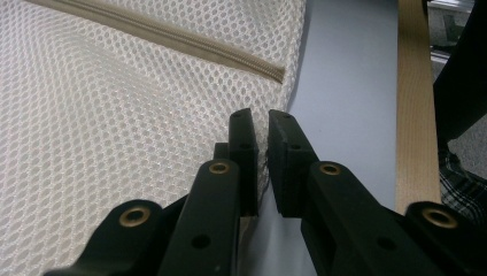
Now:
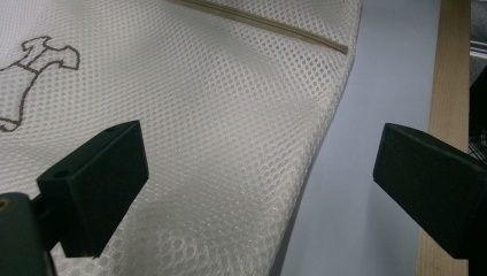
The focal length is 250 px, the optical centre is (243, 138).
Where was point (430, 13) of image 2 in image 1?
[386, 19]
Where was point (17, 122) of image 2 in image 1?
out of view
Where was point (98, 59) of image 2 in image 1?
out of view
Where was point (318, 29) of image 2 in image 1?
[243, 40]
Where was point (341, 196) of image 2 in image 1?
out of view
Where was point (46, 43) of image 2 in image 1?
out of view
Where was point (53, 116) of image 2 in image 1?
out of view
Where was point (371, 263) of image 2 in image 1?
out of view
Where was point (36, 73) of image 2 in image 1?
out of view
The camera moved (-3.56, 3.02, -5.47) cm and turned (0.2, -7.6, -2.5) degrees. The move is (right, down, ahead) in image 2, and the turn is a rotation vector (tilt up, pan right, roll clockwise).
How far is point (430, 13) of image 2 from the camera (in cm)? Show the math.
Same point in image 1: (386, 19)
Lens distortion: small
Corrected for the turn = (386, 19) rotated by (-0.2, 7.6, 2.5) degrees = (439, 17)
Parallax in x = 439 − 430 = 9 px, too small to triangulate
Depth by eye ≈ 20.2 cm
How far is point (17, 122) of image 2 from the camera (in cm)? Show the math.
Same point in image 1: out of view, so can't triangulate
Depth by eye ≈ 14.7 cm
